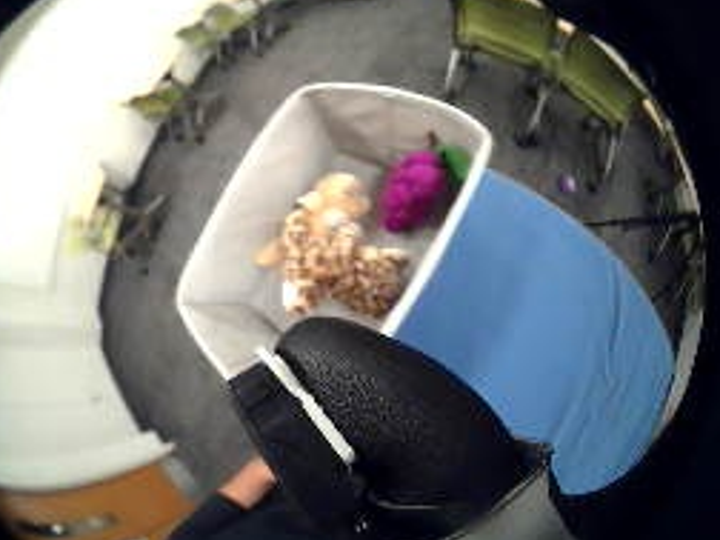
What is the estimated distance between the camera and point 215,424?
47.99 inches

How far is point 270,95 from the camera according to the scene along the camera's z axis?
1405mm

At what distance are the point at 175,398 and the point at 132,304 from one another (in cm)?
109.1

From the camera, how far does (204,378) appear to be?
125.7 cm

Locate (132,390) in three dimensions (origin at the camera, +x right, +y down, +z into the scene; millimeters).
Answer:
(-2238, 1448, 1366)

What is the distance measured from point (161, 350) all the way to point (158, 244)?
99.3 cm

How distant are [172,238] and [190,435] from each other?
1773 mm

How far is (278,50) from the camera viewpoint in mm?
1485

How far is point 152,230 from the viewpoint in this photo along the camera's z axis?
1.458 meters

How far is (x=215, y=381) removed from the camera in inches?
48.94

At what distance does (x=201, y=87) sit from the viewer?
5.283 feet

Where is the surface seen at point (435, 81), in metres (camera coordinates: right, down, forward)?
(0.624, -1.215, 1.208)

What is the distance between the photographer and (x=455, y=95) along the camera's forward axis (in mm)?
1168

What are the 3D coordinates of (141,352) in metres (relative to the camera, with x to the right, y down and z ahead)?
(-1.986, 0.913, 1.371)

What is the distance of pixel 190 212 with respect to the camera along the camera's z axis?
140.2cm

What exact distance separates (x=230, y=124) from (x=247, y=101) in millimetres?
276

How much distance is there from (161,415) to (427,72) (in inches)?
142.32

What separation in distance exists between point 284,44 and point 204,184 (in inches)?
69.42
